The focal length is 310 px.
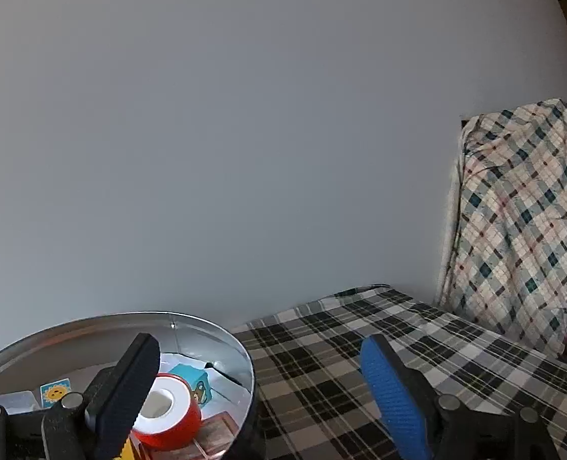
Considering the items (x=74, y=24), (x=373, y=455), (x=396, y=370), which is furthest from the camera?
(x=74, y=24)

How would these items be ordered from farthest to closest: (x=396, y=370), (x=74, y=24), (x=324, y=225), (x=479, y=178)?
(x=479, y=178)
(x=324, y=225)
(x=74, y=24)
(x=396, y=370)

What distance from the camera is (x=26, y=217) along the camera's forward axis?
26.2cm

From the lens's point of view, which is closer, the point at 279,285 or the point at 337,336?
the point at 337,336

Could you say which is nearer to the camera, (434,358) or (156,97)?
(434,358)

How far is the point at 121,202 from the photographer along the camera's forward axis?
0.310 meters

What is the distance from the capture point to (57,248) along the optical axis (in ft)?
0.928

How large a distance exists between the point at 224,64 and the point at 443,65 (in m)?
0.442

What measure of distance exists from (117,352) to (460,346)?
0.375 metres

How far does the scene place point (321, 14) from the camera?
37.3 centimetres

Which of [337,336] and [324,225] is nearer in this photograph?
[337,336]

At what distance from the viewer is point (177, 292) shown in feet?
1.150

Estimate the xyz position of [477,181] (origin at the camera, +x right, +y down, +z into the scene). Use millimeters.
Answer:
(368, -97, 497)

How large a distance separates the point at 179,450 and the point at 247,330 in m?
0.223

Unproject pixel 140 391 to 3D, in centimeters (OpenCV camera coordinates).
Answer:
(-4.4, 5.0, 7.9)

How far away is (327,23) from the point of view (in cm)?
38.0

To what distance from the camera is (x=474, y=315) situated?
471 mm

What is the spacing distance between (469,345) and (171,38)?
491 mm

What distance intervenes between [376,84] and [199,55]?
0.876ft

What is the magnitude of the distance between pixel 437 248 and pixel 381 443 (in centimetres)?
44.3

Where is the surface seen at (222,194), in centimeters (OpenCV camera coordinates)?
(-7.2, -4.2, 35.9)

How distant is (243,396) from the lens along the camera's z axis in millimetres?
230

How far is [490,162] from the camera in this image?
0.488 metres
